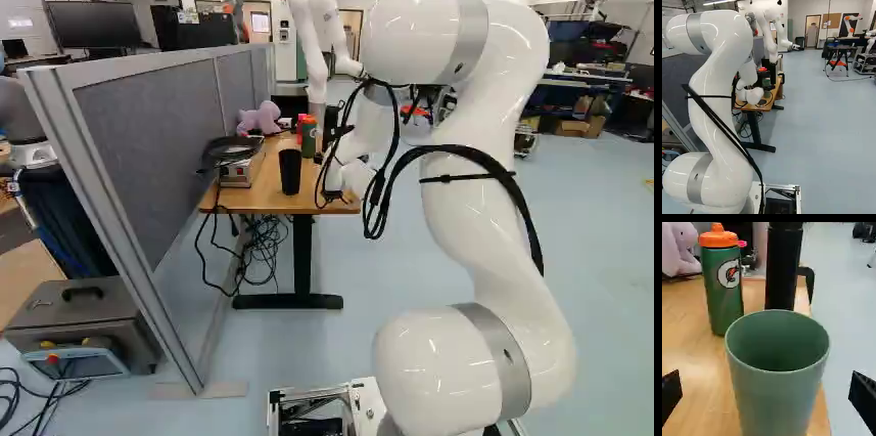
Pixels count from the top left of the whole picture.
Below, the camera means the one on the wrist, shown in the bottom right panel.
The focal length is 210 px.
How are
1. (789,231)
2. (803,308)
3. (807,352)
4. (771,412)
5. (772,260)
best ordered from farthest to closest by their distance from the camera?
(803,308) > (772,260) > (789,231) > (807,352) > (771,412)

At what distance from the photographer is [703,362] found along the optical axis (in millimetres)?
396

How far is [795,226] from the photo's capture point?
1.358 ft

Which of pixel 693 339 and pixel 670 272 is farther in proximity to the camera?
pixel 670 272

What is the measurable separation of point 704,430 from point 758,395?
6.73 inches

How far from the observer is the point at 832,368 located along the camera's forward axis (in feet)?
4.49

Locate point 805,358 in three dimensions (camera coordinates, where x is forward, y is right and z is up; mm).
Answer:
(221, 37, -30)

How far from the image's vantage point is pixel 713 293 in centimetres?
41.9

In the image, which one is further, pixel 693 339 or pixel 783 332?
pixel 693 339

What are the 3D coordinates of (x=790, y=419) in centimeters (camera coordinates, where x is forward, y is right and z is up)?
(17.6, 1.8, -7.4)

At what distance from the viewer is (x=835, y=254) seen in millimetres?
3843

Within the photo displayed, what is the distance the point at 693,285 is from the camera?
715 millimetres

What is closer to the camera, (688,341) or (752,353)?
(752,353)

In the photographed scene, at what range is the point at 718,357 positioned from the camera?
40.9 cm

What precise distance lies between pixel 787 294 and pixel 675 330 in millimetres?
268

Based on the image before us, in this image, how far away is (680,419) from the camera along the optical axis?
0.977 feet

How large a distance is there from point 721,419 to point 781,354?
139 millimetres

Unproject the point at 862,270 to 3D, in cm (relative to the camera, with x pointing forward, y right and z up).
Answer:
(310.8, 134.4, 85.3)

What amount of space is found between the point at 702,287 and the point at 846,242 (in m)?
4.89

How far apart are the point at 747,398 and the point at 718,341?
0.30m

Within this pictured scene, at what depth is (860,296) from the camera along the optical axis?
234.6 cm

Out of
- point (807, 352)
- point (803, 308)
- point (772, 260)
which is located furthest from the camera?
point (803, 308)

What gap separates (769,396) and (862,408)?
71mm
